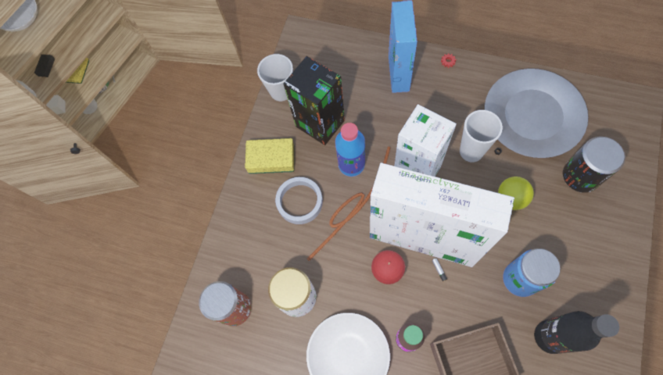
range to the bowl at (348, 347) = 93.1 centimetres
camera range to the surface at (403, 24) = 95.5 centimetres
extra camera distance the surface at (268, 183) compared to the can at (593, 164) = 14.6 centimetres
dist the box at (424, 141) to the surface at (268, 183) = 35.8 centimetres
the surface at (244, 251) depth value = 101.0 centimetres
